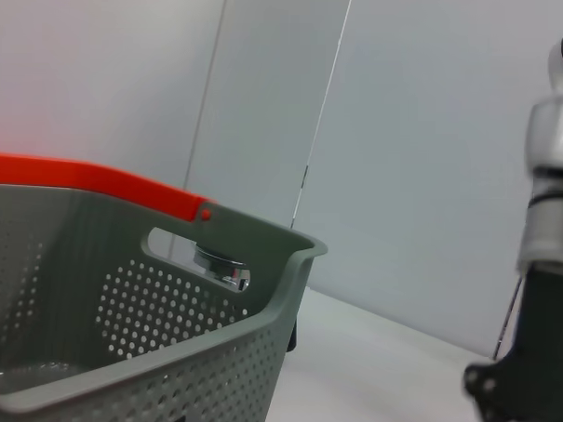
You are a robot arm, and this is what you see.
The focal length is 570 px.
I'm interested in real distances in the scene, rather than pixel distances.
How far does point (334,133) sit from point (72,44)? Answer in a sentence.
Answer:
Point (334,133) lies at a distance from point (72,44) of about 0.582 meters.
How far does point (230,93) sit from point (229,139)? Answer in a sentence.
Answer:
Point (230,93) lies at a distance from point (229,139) of about 0.062 meters.
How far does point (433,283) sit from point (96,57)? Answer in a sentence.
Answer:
Point (433,283) lies at a distance from point (96,57) of about 0.638 meters.
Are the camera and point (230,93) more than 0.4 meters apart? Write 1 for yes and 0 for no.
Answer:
1
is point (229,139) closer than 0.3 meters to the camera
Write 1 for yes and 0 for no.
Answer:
0
